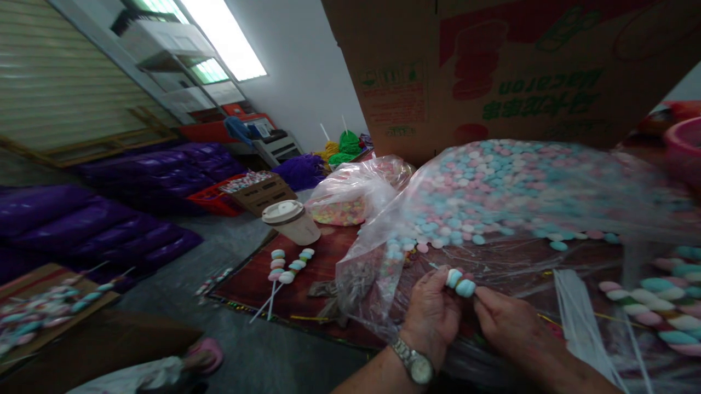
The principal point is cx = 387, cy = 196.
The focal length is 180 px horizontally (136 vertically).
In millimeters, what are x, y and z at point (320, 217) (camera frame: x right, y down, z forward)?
(-203, 83, 535)

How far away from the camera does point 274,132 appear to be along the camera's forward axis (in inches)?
84.83

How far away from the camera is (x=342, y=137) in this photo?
6.364 ft

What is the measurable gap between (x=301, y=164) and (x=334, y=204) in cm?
176.7

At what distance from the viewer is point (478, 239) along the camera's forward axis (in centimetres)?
38.7

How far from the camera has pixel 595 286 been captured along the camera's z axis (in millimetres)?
286

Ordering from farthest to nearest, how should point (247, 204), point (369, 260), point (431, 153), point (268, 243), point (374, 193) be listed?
point (247, 204) > point (431, 153) > point (268, 243) > point (374, 193) > point (369, 260)

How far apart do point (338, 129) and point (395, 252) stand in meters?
2.014

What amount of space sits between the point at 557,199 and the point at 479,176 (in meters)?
0.182

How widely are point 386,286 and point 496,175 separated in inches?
16.74

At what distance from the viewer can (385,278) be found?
339 millimetres

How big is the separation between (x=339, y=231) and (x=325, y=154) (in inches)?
77.24

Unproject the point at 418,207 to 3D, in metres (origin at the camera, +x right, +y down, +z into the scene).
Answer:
(0.077, 0.035, 0.442)

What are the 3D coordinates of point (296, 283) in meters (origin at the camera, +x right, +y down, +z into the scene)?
(-0.187, 0.236, 0.363)

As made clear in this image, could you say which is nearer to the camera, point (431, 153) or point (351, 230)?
point (351, 230)

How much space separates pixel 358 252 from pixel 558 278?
1.165ft

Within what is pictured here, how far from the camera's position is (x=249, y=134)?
194.8 centimetres

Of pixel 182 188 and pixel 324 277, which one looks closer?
pixel 324 277

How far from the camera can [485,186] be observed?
17.81 inches

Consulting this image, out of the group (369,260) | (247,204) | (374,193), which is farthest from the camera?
(247,204)

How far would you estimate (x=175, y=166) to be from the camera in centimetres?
150.8

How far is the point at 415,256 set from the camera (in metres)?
0.381

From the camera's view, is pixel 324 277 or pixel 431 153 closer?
pixel 324 277
